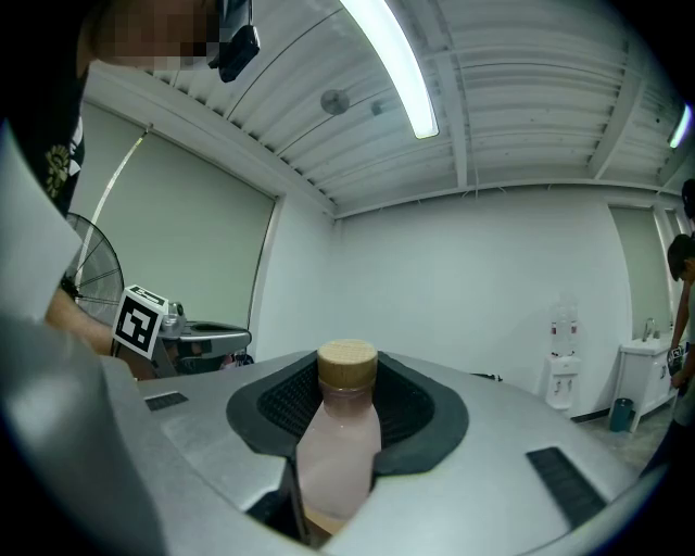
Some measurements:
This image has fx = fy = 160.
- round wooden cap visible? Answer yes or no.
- yes
